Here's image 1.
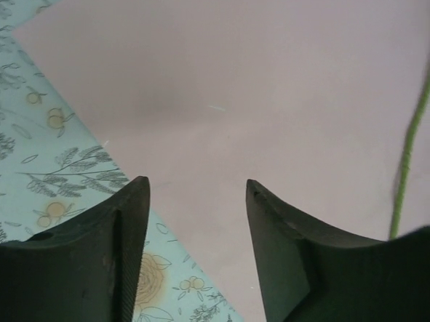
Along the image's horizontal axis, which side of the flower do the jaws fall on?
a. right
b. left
a. right
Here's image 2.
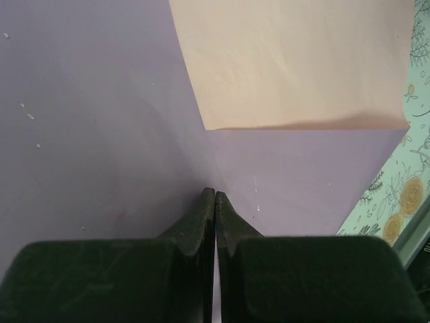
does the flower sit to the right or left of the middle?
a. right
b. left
a. right
